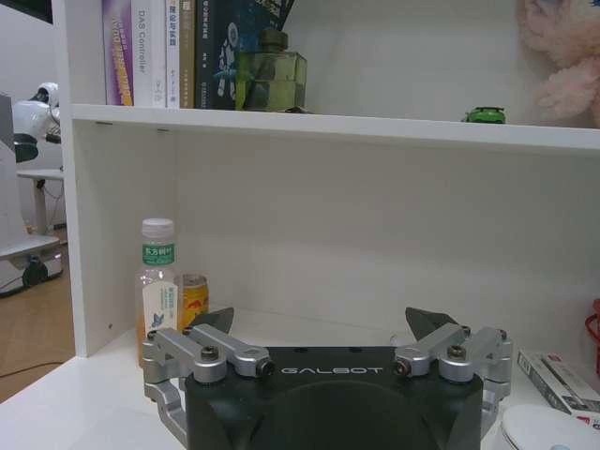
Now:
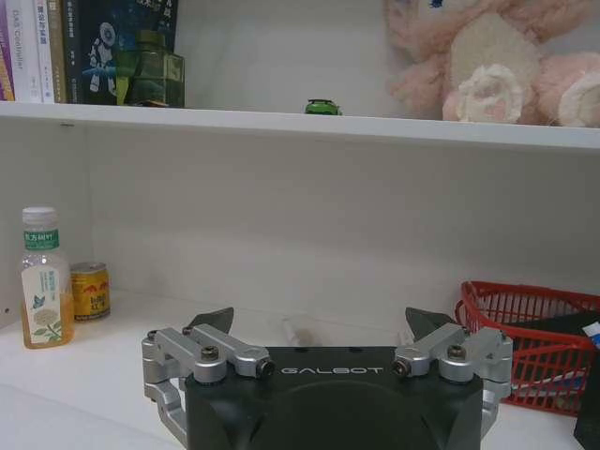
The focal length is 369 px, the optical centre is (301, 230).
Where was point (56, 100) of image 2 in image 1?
[182, 105]
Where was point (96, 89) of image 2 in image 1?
[221, 93]
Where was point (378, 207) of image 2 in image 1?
[496, 219]
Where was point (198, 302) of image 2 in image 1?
[290, 315]
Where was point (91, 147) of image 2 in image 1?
[180, 153]
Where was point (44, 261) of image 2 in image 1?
[161, 276]
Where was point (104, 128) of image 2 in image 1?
[196, 133]
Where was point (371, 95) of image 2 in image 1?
[497, 100]
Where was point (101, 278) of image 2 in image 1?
[204, 293]
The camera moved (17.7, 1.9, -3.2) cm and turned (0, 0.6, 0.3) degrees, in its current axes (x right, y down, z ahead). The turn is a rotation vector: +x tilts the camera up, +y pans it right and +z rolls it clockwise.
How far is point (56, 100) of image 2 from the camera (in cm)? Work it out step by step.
Same point in image 1: (182, 105)
Lens distortion: small
With the camera's turn undone = (182, 105) rotated by (0, -0.6, -0.3) degrees = (177, 105)
Disparity in x = 177 - 56 = 121 px
Pixels from centre = 177 - 301 = -124 px
Depth = (focal length * move right - pixels from centre * move ahead) / disparity = (369 * 17.7 - (-124) * (-3.2)) / 121 = (6531.3 - 396.8) / 121 = 6134.5 / 121 = 50.7 cm
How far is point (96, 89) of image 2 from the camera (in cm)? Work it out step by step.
Same point in image 1: (221, 93)
Lens distortion: small
With the camera's turn undone = (221, 93) rotated by (0, -0.6, -0.3) degrees = (216, 93)
Disparity in x = 216 - 96 = 120 px
Pixels from centre = 216 - 301 = -85 px
Depth = (focal length * move right - pixels from centre * move ahead) / disparity = (369 * 17.7 - (-85) * (-3.2)) / 120 = (6531.3 - 272) / 120 = 6259.3 / 120 = 52.2 cm
